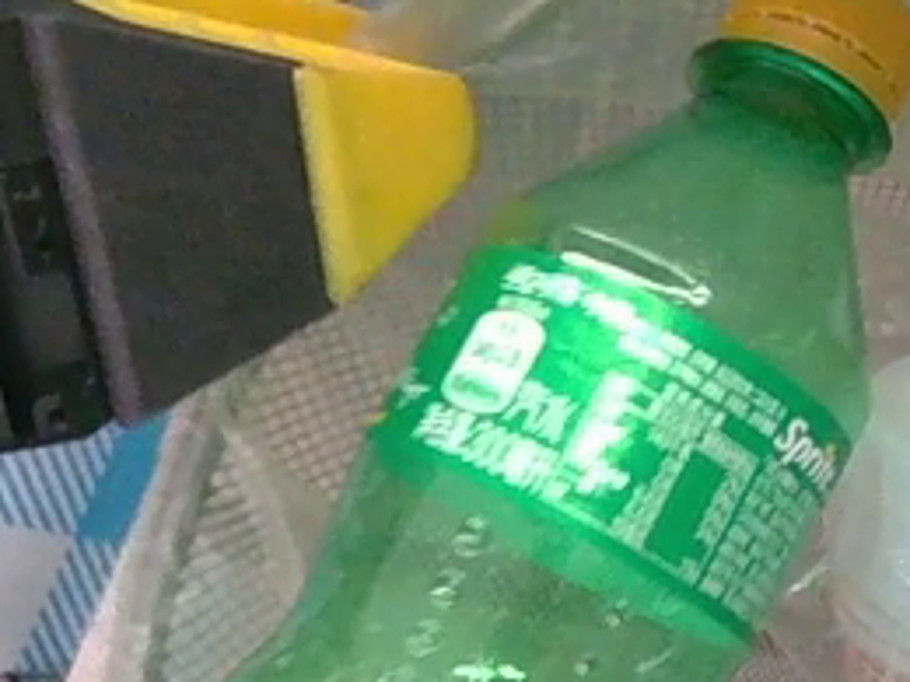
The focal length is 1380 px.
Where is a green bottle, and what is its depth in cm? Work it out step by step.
Position in the image: (579, 582)
Opposite edges: (391, 393), (771, 601)
Span in pixels = √((771 − 391)² + (601 − 393)²) = 433 px
Physical span ≈ 5.6 cm
Distance = focal length × physical span ÷ span in pixels = 1380 × 5.6 ÷ 433 = 17.8 cm
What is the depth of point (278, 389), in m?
0.256
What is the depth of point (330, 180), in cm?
20.5
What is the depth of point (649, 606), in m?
0.167
